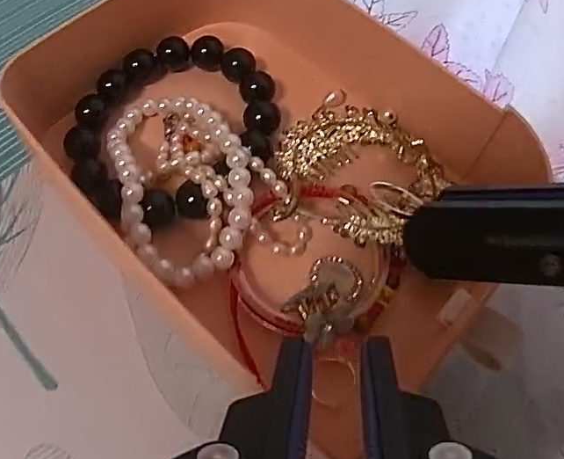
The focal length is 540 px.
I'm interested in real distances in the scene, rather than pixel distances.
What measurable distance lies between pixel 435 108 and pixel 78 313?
6.24 inches

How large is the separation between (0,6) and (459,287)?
0.271 meters

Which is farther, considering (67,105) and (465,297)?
(67,105)

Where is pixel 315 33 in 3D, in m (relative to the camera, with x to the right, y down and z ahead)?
(0.014, -0.087, 0.228)

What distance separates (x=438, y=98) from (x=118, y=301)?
14.4cm

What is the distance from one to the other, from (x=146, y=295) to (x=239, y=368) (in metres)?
0.070

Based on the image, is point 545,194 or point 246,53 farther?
point 246,53

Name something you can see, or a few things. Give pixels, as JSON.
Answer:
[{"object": "pearl strand", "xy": [169, 181]}, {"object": "black bead bracelet", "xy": [178, 67]}, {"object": "red cord bracelet", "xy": [266, 313]}]

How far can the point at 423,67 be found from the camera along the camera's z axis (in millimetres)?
195

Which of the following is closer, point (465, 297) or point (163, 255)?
point (465, 297)

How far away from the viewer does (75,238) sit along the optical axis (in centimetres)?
19.7

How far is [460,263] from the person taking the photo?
121mm

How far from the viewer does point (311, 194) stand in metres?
0.205

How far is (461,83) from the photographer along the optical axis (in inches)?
7.36

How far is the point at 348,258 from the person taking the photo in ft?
0.651

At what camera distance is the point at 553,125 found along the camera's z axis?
31.9cm

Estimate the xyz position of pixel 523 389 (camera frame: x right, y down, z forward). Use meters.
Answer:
(0.090, 0.062, 0.184)

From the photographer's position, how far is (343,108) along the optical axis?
0.763 feet
